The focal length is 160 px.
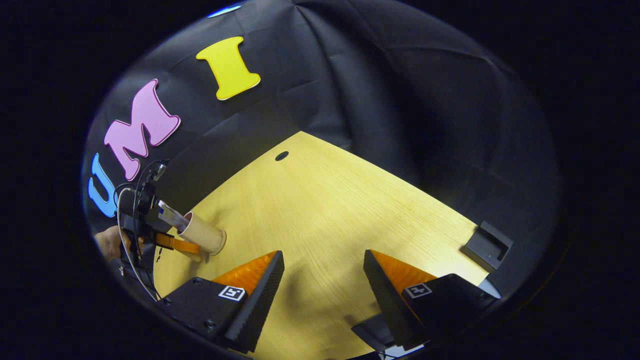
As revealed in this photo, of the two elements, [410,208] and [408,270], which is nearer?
[408,270]

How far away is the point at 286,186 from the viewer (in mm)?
395

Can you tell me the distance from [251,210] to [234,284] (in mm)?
324

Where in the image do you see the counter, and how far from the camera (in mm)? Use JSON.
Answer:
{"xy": [340, 210], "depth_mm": 271}

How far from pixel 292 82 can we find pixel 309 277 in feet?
2.20

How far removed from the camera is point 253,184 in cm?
48.0

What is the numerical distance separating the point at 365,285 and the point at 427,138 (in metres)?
0.47

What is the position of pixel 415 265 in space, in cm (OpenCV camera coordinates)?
(11.7, 11.4, 15.0)

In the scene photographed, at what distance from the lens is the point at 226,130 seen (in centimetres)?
48.7

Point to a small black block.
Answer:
(486, 246)

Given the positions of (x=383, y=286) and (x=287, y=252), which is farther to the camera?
(x=287, y=252)

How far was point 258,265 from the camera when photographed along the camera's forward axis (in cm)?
11.3

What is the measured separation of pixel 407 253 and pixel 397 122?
0.46m

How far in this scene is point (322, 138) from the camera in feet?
2.23

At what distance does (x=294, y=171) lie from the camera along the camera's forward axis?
1.416 feet

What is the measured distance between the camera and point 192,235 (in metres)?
0.26

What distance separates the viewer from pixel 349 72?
1.348ft

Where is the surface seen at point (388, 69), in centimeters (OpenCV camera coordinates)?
(19.8, -37.9, 31.9)

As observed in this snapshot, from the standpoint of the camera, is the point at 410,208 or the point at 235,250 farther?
the point at 235,250
